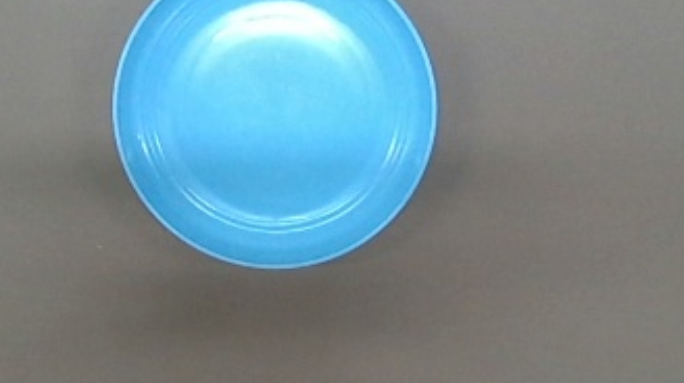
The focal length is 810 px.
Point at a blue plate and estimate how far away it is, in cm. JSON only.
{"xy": [276, 82], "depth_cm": 50.9}
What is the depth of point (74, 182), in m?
0.520
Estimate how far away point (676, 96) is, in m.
0.521
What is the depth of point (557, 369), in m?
0.550
